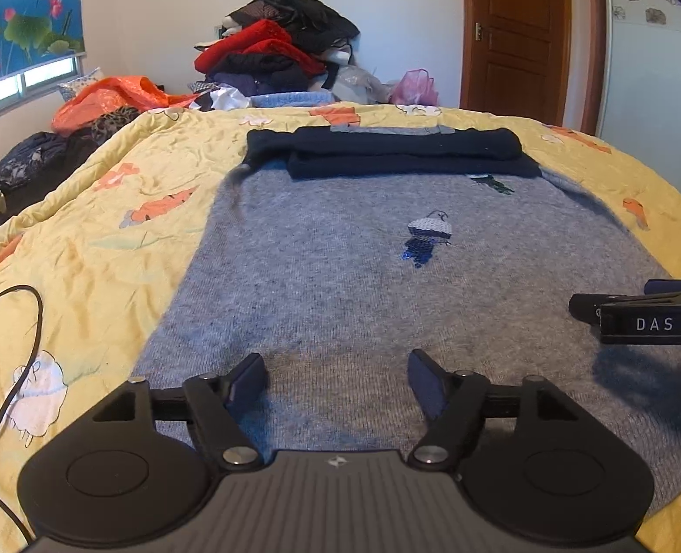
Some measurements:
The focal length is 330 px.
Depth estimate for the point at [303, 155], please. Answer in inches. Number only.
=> 13.5
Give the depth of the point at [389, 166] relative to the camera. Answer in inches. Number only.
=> 13.1
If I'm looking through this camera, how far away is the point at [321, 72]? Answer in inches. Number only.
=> 62.9
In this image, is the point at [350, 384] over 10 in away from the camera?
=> nope
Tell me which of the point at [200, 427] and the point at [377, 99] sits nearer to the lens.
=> point at [200, 427]
